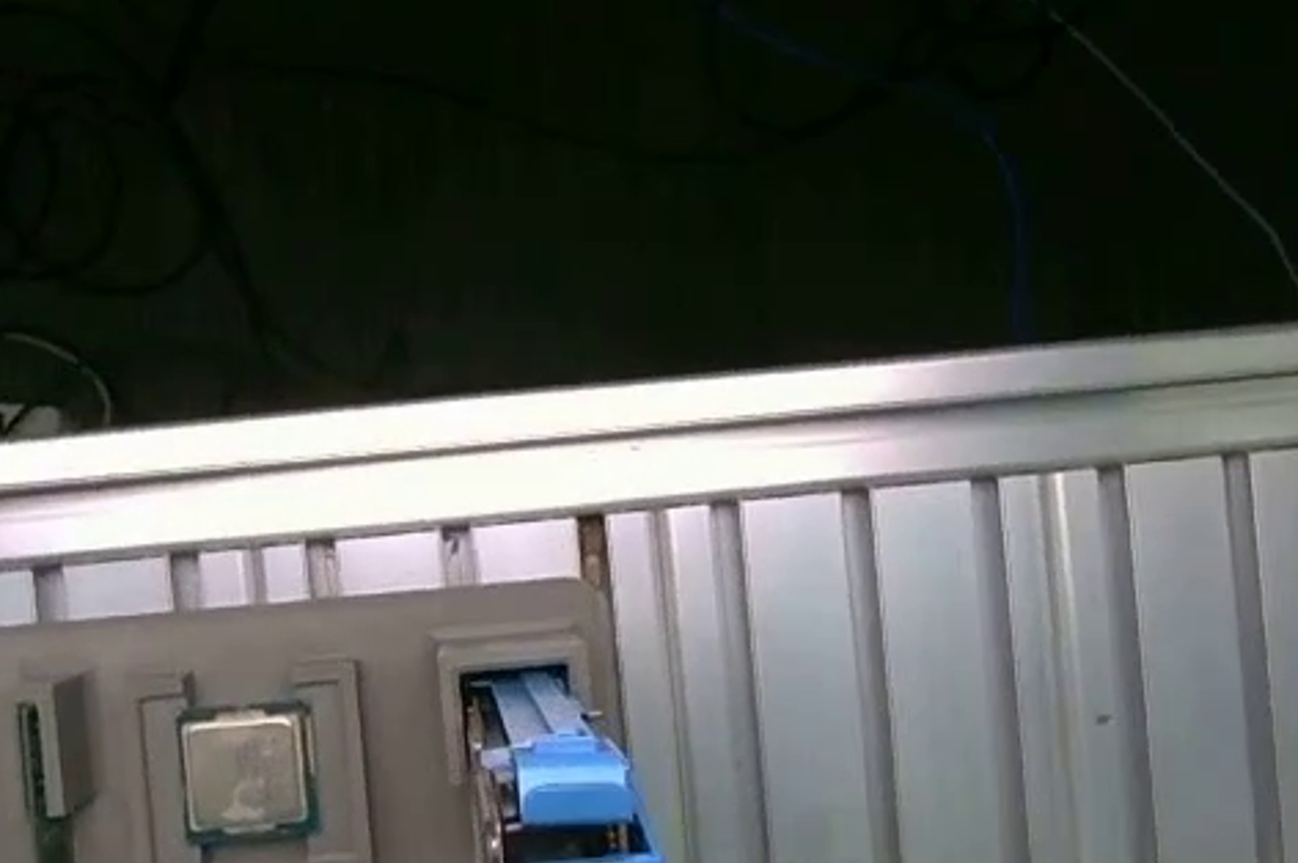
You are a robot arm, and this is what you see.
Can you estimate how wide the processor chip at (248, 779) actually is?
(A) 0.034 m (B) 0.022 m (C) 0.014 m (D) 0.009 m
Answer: (A)
